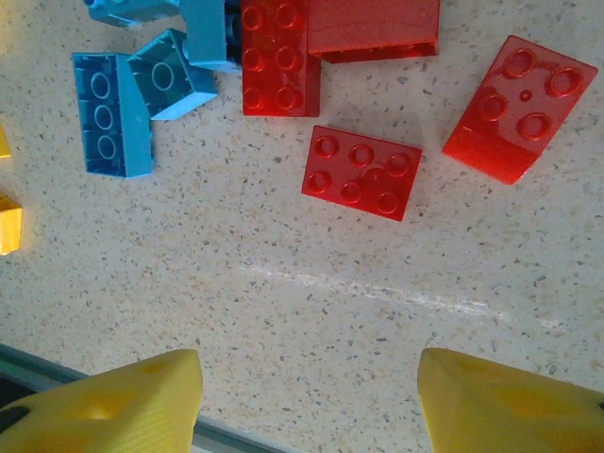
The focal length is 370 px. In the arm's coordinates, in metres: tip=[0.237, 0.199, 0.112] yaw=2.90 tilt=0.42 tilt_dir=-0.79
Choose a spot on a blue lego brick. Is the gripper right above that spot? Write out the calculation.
Blue lego brick: pixel (114, 115)
Going straight down, the gripper lands at: (379, 251)
Error right in the picture ≈ -0.140 m
Error up in the picture ≈ 0.070 m
Picture right, in the arm's axes = (cos(yaw), sin(yaw)) = (cos(2.90), sin(2.90)) = (-0.971, 0.239)
Picture up, in the arm's axes = (-sin(yaw), cos(yaw)) = (-0.239, -0.971)
Move = error right × picture right + error up × picture up = -0.140 × (-0.971, 0.239) + 0.070 × (-0.239, -0.971) = (0.119, -0.101) m
Goal = tip + move = (0.237, 0.199) + (0.119, -0.101) = (0.356, 0.098) m
Distance to move = √(0.119² + (-0.101)²) = 0.156 m
Lined up (within 0.02 m)? 0.156 ≥ 0.02, so no
